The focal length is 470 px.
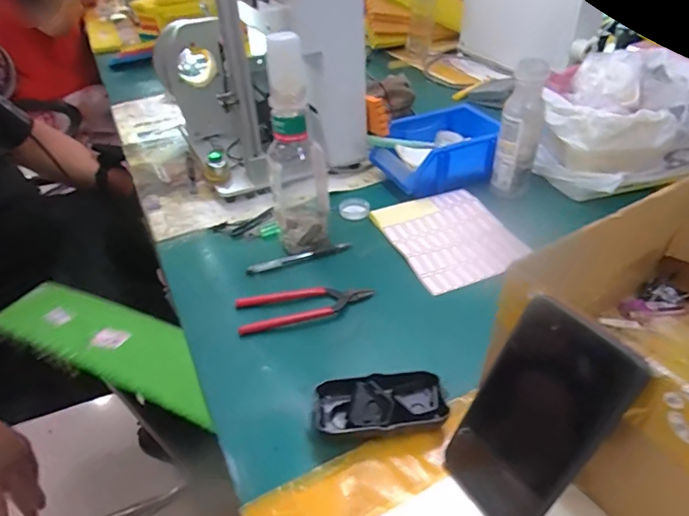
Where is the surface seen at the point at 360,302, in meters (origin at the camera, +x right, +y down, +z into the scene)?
(0.017, 0.048, 0.511)

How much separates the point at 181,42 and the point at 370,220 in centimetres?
42.6

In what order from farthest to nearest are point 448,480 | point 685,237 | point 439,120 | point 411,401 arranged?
point 439,120
point 685,237
point 411,401
point 448,480

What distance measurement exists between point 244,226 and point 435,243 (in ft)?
0.838

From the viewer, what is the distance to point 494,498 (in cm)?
33.5

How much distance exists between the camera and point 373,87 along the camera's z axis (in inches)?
34.53

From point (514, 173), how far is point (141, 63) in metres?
1.144

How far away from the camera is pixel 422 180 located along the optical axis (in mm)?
652

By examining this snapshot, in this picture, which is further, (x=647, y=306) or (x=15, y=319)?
(x=15, y=319)

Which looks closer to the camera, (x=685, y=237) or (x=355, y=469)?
(x=355, y=469)

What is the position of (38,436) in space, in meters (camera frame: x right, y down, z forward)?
(-0.777, 0.454, 1.200)

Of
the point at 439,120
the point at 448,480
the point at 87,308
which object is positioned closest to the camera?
the point at 448,480

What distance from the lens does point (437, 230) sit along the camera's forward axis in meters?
0.614

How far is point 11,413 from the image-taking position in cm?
81.0

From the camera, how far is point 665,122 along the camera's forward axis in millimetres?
594

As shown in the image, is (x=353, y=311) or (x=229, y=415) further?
(x=353, y=311)

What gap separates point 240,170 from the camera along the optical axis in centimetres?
73.8

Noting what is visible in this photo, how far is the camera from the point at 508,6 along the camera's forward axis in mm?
1040

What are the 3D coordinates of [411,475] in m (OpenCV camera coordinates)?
(0.051, 0.167, 0.363)

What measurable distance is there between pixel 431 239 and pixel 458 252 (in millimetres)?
40

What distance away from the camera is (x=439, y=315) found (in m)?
0.504

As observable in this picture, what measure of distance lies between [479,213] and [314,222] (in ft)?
0.756

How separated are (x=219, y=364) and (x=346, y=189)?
0.359 metres
